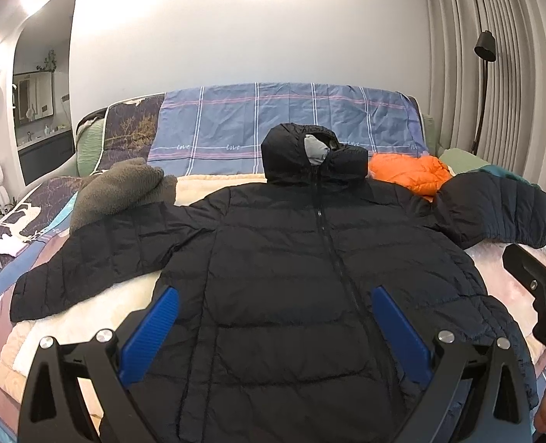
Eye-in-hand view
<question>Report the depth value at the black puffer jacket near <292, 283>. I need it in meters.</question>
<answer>Approx. 0.284 m</answer>
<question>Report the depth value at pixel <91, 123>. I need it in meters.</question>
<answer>Approx. 1.116 m</answer>
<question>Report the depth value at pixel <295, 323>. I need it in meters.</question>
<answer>Approx. 0.231 m</answer>
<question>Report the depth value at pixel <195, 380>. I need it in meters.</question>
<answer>Approx. 0.174 m</answer>
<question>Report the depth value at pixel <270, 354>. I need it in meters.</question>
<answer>Approx. 0.201 m</answer>
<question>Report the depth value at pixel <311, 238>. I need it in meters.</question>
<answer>Approx. 0.382 m</answer>
